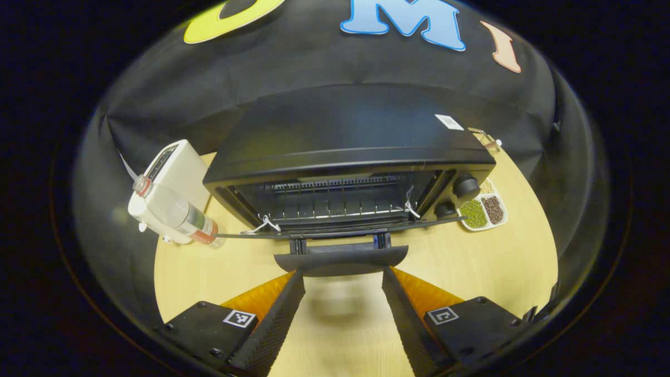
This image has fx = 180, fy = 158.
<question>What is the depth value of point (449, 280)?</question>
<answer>~0.194m</answer>
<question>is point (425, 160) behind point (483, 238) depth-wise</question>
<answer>No</answer>
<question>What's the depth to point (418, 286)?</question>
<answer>~0.092m</answer>
